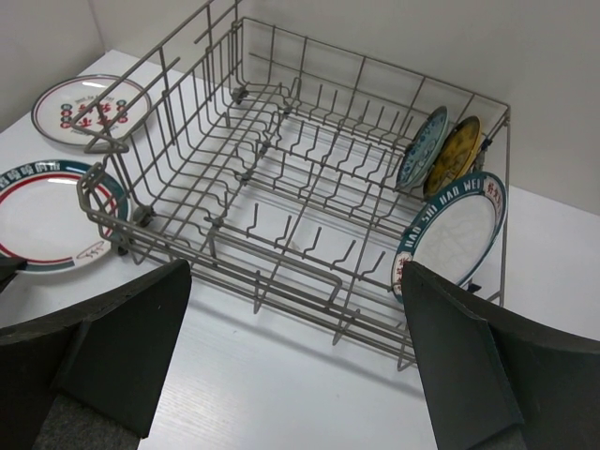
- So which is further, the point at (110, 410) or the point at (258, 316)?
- the point at (258, 316)
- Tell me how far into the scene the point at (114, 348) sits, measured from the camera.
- approximately 9.2 cm
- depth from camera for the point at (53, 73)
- approximately 71.5 cm
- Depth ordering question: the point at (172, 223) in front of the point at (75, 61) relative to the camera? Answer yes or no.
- yes
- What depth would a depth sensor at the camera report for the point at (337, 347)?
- approximately 50.3 cm
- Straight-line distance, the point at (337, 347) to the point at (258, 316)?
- approximately 11.6 cm
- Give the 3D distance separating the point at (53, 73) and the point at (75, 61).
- approximately 6.0 cm
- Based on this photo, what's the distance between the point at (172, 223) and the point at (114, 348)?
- approximately 49.8 cm
